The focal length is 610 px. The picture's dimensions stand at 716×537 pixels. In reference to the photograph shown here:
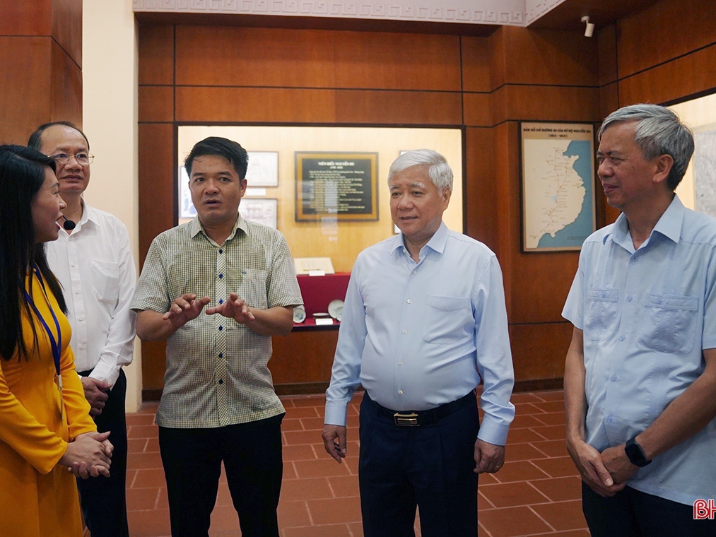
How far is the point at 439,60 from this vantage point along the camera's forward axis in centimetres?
643

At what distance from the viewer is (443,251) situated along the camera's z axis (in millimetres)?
2231

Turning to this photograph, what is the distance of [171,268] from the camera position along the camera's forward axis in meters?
2.28

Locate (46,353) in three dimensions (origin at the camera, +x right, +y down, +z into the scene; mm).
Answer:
(-858, 234, 1678)

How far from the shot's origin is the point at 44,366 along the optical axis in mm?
1694

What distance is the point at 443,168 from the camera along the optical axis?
224 centimetres

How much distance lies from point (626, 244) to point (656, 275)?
14 centimetres

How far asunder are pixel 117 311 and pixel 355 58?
4.53 meters

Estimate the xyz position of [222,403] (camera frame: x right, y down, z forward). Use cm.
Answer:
(-49, 49, 223)

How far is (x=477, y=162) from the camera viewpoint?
6512 mm

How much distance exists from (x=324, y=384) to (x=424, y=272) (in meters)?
4.24

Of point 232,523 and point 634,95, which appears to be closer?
point 232,523

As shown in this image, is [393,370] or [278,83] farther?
[278,83]

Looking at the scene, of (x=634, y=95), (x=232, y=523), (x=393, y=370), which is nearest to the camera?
(x=393, y=370)

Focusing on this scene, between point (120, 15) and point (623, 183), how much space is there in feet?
17.0

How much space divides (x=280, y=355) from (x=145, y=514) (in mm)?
2829

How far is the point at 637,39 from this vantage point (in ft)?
19.2

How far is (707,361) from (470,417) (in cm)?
77

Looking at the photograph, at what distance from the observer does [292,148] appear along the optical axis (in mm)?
6273

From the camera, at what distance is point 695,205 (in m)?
5.22

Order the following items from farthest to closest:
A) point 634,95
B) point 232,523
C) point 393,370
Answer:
point 634,95, point 232,523, point 393,370

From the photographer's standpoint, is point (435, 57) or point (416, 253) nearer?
point (416, 253)

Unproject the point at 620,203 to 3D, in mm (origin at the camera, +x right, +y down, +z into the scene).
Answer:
(799, -197, 1865)
